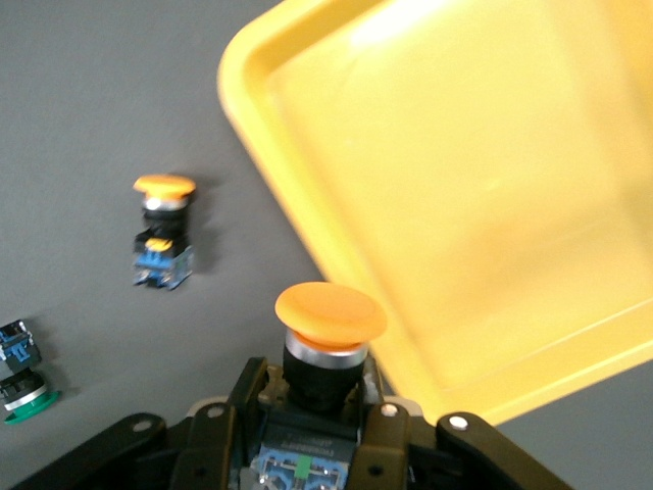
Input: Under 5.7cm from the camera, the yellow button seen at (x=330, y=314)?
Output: nope
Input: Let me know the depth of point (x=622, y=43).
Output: Along the camera's viewing axis, point (x=622, y=43) is 25.5cm out.
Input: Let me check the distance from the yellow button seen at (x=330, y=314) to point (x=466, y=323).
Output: The actual distance between the yellow button seen at (x=330, y=314) and point (x=466, y=323) is close to 21.3cm.
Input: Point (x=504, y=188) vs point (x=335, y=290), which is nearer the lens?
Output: Between point (x=504, y=188) and point (x=335, y=290), the one more in the foreground is point (x=335, y=290).
